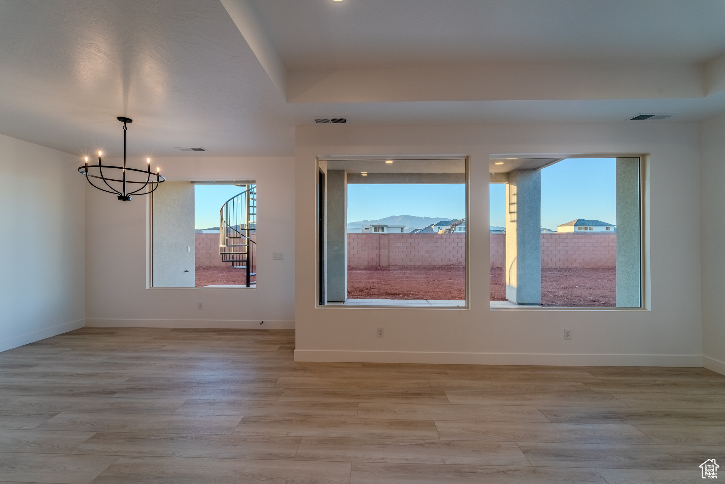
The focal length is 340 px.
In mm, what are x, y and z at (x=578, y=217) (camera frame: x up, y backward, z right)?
(284, -3914, 2459)

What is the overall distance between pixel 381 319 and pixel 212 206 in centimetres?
340

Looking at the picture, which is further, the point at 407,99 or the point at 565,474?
the point at 407,99

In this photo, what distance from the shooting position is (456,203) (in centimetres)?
391

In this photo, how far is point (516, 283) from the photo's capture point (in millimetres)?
3896

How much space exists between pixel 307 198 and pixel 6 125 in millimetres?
3369

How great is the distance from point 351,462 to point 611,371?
9.89ft

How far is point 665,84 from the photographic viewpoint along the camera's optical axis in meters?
3.03

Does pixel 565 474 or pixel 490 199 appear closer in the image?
pixel 565 474

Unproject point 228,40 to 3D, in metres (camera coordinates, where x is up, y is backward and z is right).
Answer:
(1.28, -2.19, -0.85)

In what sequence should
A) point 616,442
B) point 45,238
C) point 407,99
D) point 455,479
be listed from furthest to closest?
point 45,238
point 407,99
point 616,442
point 455,479

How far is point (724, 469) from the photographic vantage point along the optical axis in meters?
2.02

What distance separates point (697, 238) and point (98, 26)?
18.2 ft

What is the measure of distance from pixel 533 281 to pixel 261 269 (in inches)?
149

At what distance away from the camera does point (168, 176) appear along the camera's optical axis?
17.5 feet

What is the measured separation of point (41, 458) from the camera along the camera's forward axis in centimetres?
212

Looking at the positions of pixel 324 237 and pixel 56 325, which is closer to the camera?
pixel 324 237

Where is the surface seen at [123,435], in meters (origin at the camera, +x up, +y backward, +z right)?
(-1.33, -2.37, -1.65)

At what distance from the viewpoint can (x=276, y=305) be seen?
527cm

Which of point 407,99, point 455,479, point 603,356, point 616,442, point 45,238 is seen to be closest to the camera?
point 455,479

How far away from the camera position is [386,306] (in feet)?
12.9

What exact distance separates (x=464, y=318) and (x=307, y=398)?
1.89 metres

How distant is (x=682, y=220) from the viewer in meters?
3.69
